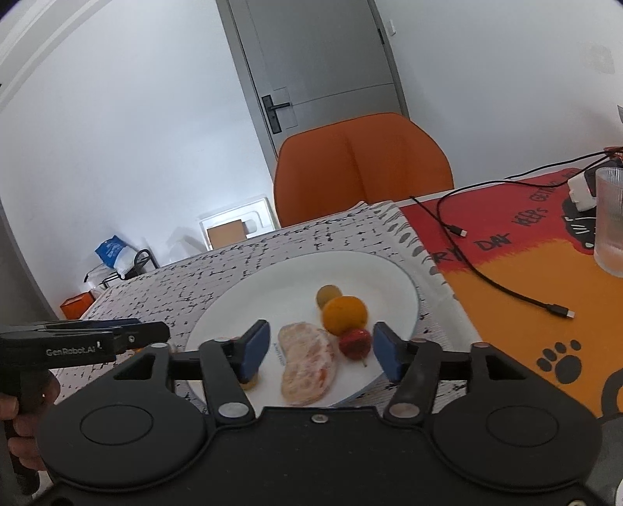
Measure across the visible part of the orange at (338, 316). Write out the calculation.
Actual size: about 3.7 cm
Edges: (323, 321), (366, 307)
Apparent size = sqrt((366 - 323)^2 + (321 - 307)^2) = 45 px
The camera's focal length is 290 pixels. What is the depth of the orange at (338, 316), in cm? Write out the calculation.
Depth = focal length * actual size / apparent size = 290 * 3.7 / 45 = 23.8 cm
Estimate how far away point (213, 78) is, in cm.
138.1
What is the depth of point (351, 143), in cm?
76.8
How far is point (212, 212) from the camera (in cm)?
174.1
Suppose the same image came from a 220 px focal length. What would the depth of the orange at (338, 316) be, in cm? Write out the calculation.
Depth = focal length * actual size / apparent size = 220 * 3.7 / 45 = 18.1 cm
